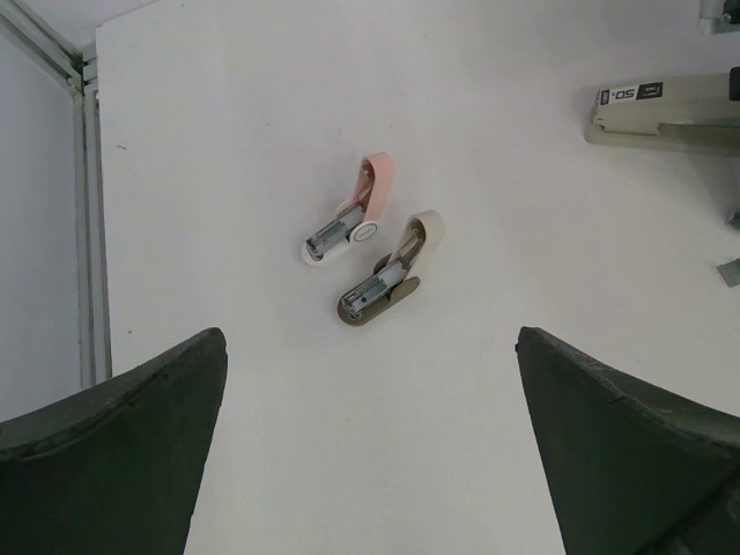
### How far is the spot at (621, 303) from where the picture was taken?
34.4 centimeters

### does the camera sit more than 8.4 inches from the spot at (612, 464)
No

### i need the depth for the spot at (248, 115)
47.7 centimeters

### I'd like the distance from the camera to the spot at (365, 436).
35.5 centimeters

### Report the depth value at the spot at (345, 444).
35.6 centimeters

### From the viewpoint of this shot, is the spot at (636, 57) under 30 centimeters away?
No

